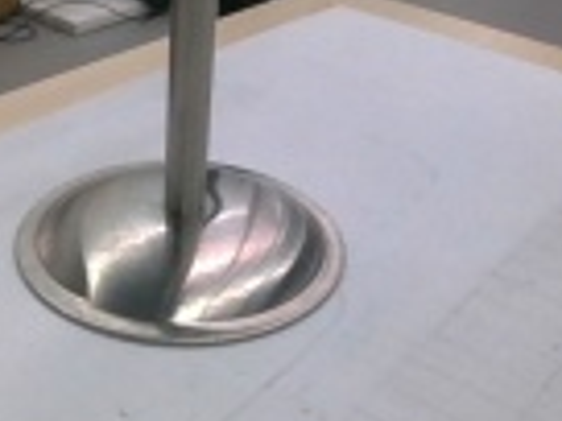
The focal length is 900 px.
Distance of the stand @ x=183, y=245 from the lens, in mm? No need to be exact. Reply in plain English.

I'd estimate 399 mm.

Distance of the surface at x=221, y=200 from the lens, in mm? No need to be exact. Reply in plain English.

I'd estimate 434 mm.

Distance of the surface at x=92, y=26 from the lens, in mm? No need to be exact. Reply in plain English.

I'd estimate 2379 mm.

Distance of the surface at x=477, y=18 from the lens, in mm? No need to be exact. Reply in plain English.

I'd estimate 2793 mm.

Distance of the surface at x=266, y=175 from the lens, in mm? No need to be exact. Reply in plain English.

I'd estimate 470 mm.

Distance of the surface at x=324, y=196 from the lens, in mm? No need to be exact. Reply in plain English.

I'd estimate 464 mm.

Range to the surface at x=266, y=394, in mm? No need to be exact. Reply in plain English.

Depth: 335 mm.

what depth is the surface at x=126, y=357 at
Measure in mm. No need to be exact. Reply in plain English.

I'd estimate 343 mm.

